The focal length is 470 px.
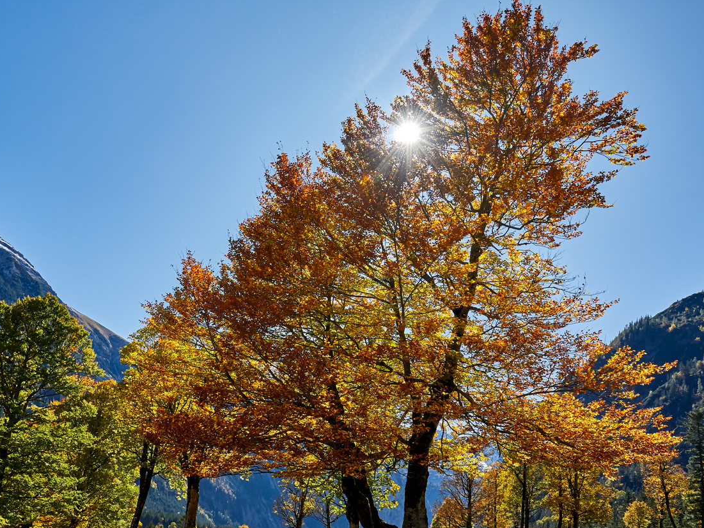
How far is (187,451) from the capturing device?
43.2 feet

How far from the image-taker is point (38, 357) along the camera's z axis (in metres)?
21.2

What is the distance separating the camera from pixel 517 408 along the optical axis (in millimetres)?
12163

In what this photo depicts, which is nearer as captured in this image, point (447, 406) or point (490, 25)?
point (447, 406)

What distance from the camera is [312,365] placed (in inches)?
474

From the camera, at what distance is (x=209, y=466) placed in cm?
1376

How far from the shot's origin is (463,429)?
12.9 metres

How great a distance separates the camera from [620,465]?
43.1 feet

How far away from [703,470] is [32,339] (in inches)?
3817

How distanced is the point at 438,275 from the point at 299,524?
33.2 meters

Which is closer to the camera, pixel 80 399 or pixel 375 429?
pixel 375 429

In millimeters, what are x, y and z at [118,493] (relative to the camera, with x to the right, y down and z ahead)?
(-13918, 13755, 25547)

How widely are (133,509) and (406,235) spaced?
98.8ft

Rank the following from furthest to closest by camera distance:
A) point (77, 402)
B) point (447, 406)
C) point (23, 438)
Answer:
point (77, 402)
point (23, 438)
point (447, 406)

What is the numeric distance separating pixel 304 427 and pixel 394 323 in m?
3.83

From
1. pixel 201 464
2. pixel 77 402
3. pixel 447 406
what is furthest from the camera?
pixel 77 402

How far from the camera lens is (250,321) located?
1329cm

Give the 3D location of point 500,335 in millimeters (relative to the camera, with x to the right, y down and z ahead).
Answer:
(3564, 1789, 11817)

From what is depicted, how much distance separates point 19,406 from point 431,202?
2127 cm

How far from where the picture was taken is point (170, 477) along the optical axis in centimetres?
2688

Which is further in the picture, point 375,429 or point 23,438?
point 23,438

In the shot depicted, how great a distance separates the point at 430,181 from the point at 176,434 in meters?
10.5

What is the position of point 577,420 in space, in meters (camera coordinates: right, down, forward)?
(5.64, 4.01, 12.39)
